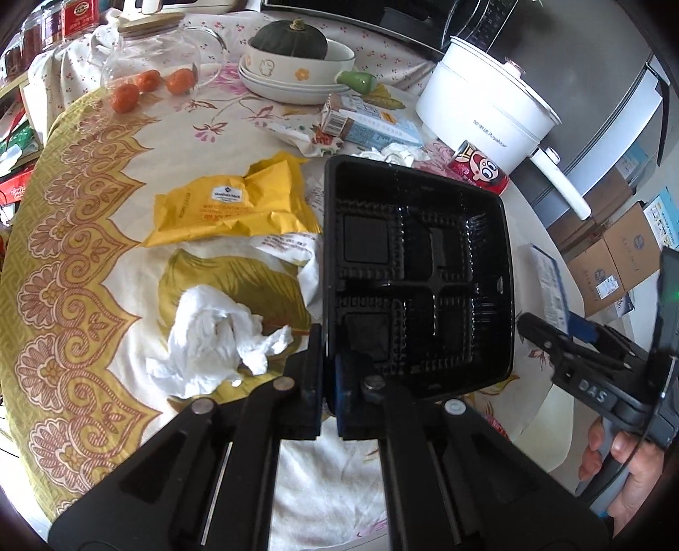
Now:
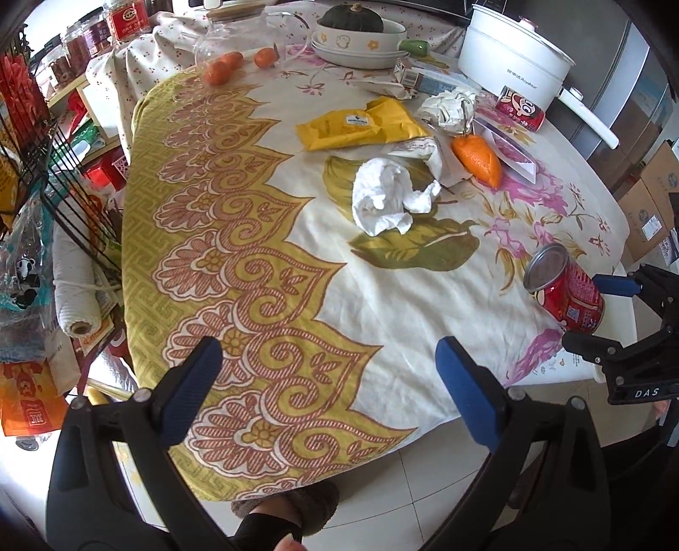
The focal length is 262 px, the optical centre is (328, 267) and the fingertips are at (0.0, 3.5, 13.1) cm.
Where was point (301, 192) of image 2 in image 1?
[131, 306]
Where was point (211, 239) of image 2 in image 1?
[51, 345]
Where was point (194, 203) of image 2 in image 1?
[45, 292]
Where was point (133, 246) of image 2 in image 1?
[3, 327]
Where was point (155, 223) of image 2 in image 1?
[17, 307]
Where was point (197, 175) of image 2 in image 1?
[53, 253]
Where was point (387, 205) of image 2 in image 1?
[205, 360]
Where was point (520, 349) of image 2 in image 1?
[380, 515]
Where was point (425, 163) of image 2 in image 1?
[297, 274]
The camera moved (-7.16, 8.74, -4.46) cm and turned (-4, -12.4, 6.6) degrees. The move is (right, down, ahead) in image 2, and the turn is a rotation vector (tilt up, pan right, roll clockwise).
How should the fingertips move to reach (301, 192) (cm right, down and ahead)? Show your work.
Same point in image 1: (131, 306)
Lens distortion: too large to triangulate
Depth ≈ 20.3 cm
Right of the camera ≈ -2.1 cm
Down from the camera ≈ -6.0 cm
From the fingertips = (right, down, depth) − fingertips = (-2.1, -6.0, 20.3) − (0.0, 3.5, 13.1) = (-2.1, -9.5, 7.2) cm
If I closed now, would that point be between the fingertips? no
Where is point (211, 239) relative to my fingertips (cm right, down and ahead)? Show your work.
Same point in image 1: (51, 345)
Lens distortion: too large to triangulate
Depth ≈ 18.0 cm
Right of the camera ≈ -8.7 cm
Down from the camera ≈ -2.1 cm
From the fingertips = (right, down, depth) − fingertips = (-8.7, -2.1, 18.0) − (0.0, 3.5, 13.1) = (-8.7, -5.6, 4.9) cm
If I closed now, would that point be between the fingertips? no
